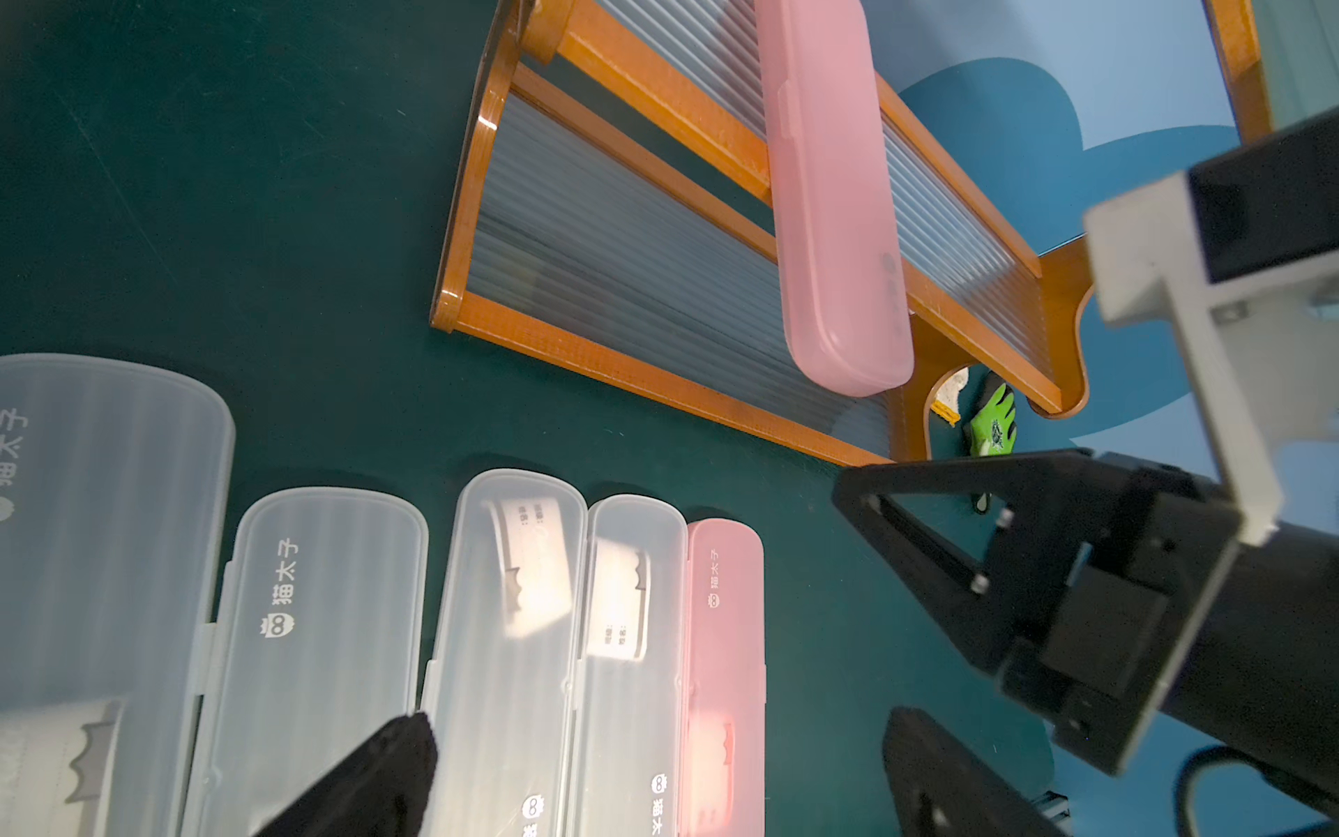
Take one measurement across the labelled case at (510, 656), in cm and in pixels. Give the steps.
True size ≈ 7.2 cm
Edge pixels: (433, 650), (572, 661)
Size in the image = √((572 − 433)² + (661 − 650)²) = 139 px
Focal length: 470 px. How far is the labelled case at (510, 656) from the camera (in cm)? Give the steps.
Depth = focal length × true size / size in the image = 470 × 7.2 / 139 = 24.3 cm
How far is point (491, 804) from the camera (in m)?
0.226
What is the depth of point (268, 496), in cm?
20.1
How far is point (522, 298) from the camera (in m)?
0.283
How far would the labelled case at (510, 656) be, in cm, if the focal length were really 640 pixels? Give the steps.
Depth = focal length × true size / size in the image = 640 × 7.2 / 139 = 33.2 cm
